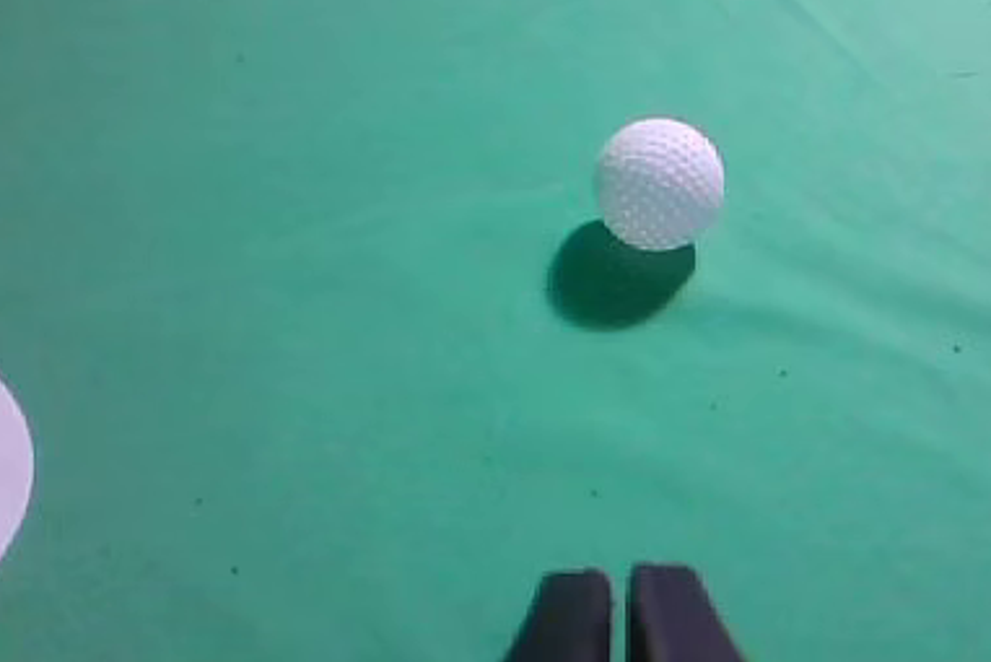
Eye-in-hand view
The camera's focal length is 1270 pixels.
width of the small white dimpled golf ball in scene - 3.7 centimetres
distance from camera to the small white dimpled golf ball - 36.8 centimetres
